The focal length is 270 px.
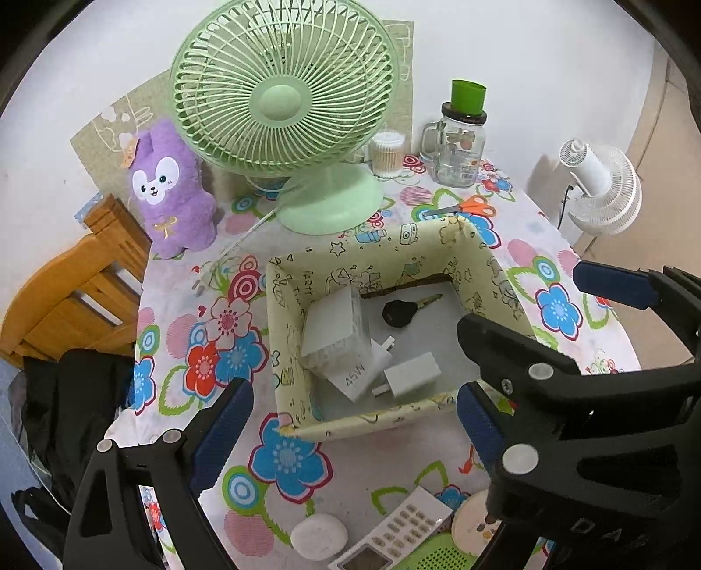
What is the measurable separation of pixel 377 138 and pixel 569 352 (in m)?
0.430

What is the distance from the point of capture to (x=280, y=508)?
0.676 feet

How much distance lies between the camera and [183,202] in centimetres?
31.8

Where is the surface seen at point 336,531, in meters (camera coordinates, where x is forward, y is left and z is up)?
(0.181, 0.015, -0.204)

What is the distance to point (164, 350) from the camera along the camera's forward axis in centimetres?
30.2

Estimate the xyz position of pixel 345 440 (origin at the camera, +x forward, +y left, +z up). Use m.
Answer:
(0.240, 0.007, -0.131)

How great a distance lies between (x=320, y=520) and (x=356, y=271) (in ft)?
0.795

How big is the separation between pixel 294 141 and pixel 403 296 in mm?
202

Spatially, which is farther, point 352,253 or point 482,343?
point 352,253

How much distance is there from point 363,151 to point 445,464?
0.497m

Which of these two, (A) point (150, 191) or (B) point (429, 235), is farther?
(A) point (150, 191)

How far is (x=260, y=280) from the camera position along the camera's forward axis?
1.129 ft

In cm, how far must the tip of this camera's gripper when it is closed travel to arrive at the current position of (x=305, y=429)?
6.3

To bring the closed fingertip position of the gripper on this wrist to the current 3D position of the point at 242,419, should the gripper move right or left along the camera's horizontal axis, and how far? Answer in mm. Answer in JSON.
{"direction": "left", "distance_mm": 46}

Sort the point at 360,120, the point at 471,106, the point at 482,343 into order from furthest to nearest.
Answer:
the point at 471,106 → the point at 360,120 → the point at 482,343

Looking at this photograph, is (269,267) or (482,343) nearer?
(482,343)

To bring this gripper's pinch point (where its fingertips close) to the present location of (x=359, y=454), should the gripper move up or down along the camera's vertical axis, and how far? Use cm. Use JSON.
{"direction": "down", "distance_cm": 10.9}

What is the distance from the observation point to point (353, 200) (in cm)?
38.1

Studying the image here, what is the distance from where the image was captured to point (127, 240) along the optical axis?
356 mm

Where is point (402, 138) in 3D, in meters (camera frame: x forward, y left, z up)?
(0.381, -0.082, 0.280)

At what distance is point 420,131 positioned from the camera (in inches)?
17.52

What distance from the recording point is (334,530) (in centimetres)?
18.1

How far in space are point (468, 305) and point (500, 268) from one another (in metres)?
0.065

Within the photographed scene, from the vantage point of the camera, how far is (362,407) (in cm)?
24.6

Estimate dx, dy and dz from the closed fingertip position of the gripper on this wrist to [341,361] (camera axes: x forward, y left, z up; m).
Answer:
(0.092, 0.009, -0.012)

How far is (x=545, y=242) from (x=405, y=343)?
0.297 metres

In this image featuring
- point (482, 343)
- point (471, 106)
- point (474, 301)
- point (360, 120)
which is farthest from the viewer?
point (471, 106)
